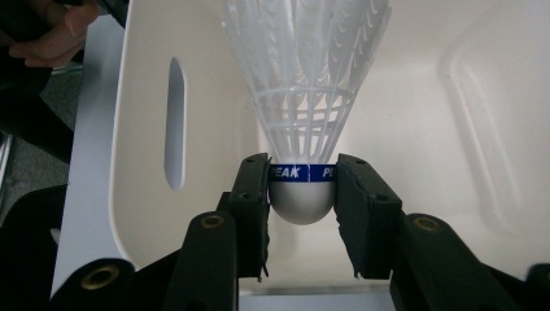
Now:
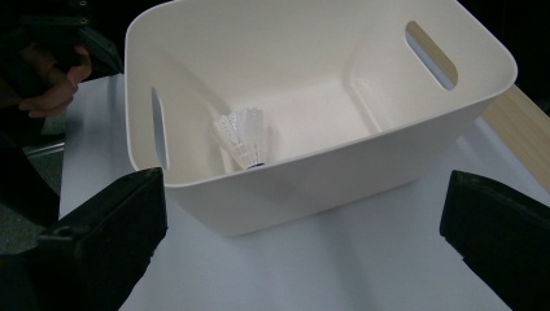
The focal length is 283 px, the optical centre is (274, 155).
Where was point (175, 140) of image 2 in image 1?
[199, 134]
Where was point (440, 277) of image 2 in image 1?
out of view
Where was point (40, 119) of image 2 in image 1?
[42, 69]
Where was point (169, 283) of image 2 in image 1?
hidden
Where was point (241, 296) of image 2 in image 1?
out of view
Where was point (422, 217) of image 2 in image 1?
hidden
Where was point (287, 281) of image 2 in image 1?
out of view
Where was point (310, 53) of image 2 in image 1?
[406, 20]
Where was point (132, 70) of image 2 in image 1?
[141, 38]
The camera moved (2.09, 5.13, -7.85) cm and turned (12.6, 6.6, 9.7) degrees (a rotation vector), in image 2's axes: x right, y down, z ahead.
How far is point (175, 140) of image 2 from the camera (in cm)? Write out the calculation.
In image 1: (199, 134)
Lens distortion: small
Corrected for the turn = (199, 134) rotated by (-12.6, -6.6, -9.7) degrees = (164, 213)
Parallax in y = 213 - 140 = 73 px
Pixels from centre = 213 - 155 = 58 px
Depth = (focal length * move down - pixels from centre * move ahead) / parallax = (283 * 5.13 - 58 * (-7.85)) / 73 = (1451.79 - (-455.3)) / 73 = 1907.09 / 73 = 26.1 cm
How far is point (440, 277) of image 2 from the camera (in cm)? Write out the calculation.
In image 1: out of view, so can't triangulate
Depth ~ 25.6 cm
